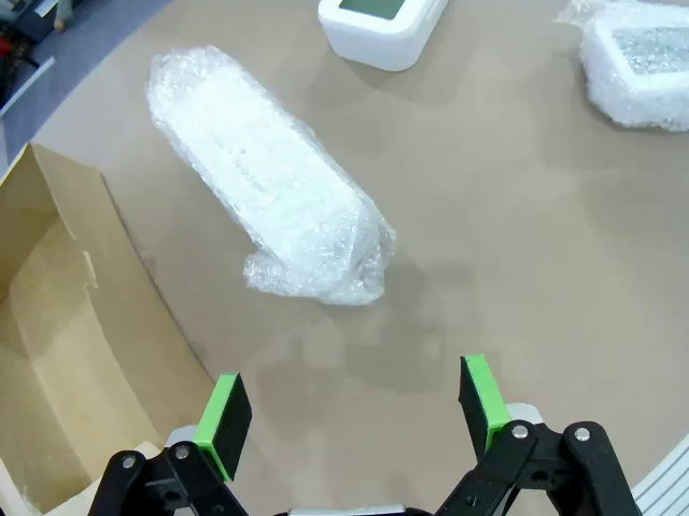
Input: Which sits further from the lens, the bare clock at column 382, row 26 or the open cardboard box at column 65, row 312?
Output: The open cardboard box.
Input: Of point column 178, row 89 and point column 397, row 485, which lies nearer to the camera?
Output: Point column 178, row 89.
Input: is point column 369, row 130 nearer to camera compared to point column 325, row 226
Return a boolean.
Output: False
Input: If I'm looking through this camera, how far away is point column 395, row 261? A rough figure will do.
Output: 25 cm.
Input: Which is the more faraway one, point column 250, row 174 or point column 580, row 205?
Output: Point column 580, row 205.
